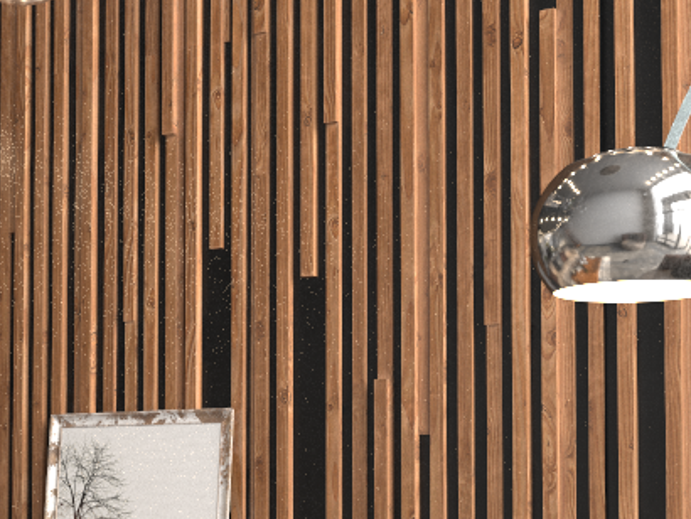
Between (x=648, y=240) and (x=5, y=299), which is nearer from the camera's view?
(x=648, y=240)

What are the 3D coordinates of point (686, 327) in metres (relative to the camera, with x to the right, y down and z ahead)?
(0.88, 0.18, 3.91)

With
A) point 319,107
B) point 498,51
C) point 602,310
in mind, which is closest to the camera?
point 602,310

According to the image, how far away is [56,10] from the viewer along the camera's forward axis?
5.10m

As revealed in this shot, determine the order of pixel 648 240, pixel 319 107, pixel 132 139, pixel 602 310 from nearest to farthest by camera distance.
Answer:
1. pixel 648 240
2. pixel 602 310
3. pixel 319 107
4. pixel 132 139

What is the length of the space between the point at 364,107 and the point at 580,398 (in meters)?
1.10

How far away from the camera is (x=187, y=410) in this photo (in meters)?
4.59

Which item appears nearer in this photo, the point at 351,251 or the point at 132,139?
the point at 351,251

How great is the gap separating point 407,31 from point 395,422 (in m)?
1.14

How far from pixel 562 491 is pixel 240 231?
131 cm

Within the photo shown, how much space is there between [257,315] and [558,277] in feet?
7.69

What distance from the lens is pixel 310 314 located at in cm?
448

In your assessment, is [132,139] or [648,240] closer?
[648,240]

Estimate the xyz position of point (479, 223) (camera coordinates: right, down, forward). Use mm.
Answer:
(375, -97, 4252)

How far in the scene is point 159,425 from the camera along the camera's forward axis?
464 centimetres

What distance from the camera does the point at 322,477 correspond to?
14.4 ft

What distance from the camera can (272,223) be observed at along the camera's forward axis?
4.59 m

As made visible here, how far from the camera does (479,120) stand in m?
4.30

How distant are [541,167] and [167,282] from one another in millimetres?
1282

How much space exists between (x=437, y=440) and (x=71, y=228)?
1550 mm

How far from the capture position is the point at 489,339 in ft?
13.7

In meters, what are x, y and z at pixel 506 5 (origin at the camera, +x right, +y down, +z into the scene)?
(0.45, -0.70, 4.31)

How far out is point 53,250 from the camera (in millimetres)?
4968
